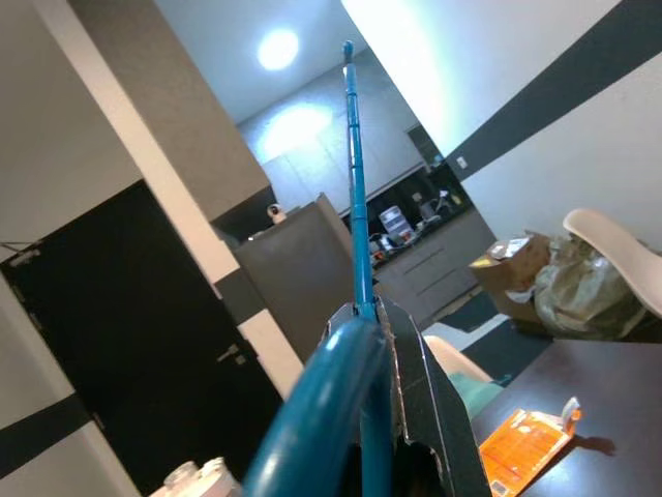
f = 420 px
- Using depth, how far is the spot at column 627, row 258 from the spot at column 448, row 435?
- About 1284 mm.
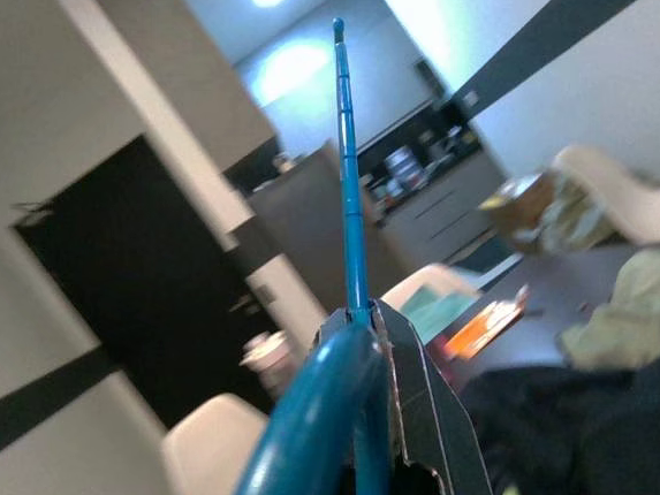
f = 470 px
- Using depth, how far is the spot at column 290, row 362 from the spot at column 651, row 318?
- About 496 mm.
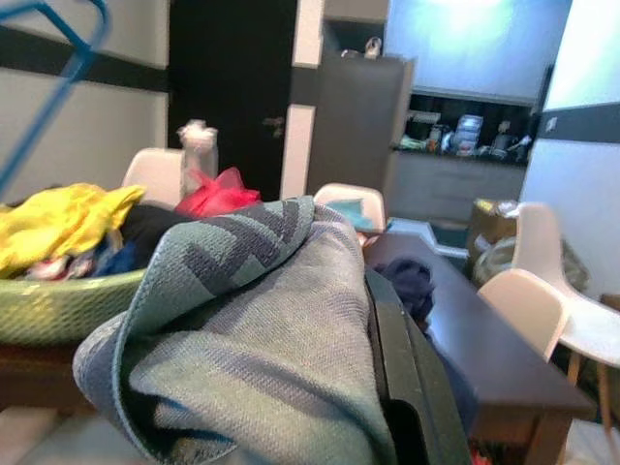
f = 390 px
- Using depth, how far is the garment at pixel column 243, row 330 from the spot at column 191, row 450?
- About 21 mm.
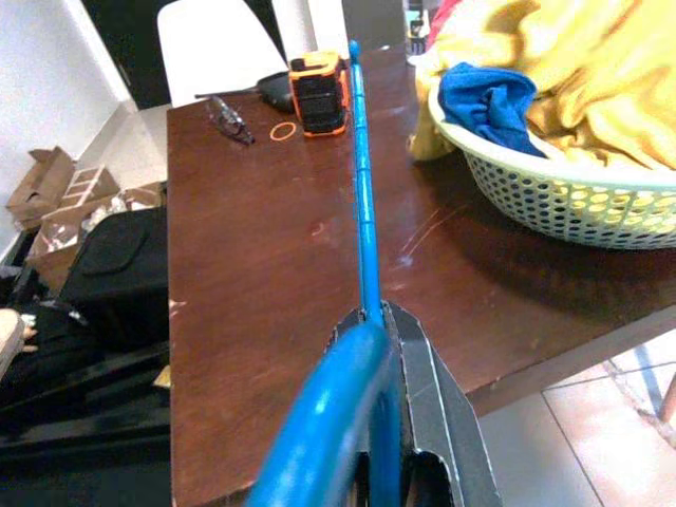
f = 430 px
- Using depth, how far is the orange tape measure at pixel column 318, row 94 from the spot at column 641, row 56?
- About 311 mm.
